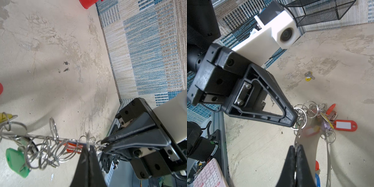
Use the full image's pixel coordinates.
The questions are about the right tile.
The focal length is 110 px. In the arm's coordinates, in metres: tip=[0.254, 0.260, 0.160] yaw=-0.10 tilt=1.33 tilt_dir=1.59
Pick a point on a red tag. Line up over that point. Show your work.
Red tag: at (345, 125)
Going straight down, the gripper lands at: (333, 182)
Offset right in the image: about 0.051 m
Offset up in the image: about 0.089 m
Image right, in the arm's axes = (cos(yaw), sin(yaw)) = (cos(-0.10), sin(-0.10)) = (0.995, -0.100)
Image up, in the arm's axes = (-sin(yaw), cos(yaw)) = (0.100, 0.995)
Move = offset right * image right + offset up * image up = 0.051 * (0.995, -0.100) + 0.089 * (0.100, 0.995) = (0.060, 0.083) m
New position = tip + move = (0.254, 0.260) + (0.060, 0.083) = (0.314, 0.343) m
Distance to move = sqrt(0.060^2 + 0.083^2) = 0.102 m
Already lined up (within 0.02 m)? 0.102 >= 0.02, so no
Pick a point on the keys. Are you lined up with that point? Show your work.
Keys: at (309, 76)
Going straight down, the gripper lands at: (333, 182)
Offset right in the image: about -0.004 m
Offset up in the image: about 0.294 m
Image right, in the arm's axes = (cos(yaw), sin(yaw)) = (cos(-0.10), sin(-0.10)) = (0.995, -0.100)
Image up, in the arm's axes = (-sin(yaw), cos(yaw)) = (0.100, 0.995)
Move = offset right * image right + offset up * image up = -0.004 * (0.995, -0.100) + 0.294 * (0.100, 0.995) = (0.025, 0.293) m
New position = tip + move = (0.254, 0.260) + (0.025, 0.293) = (0.279, 0.553) m
Distance to move = sqrt(0.025^2 + 0.293^2) = 0.294 m
Lined up (within 0.02 m)? 0.294 >= 0.02, so no
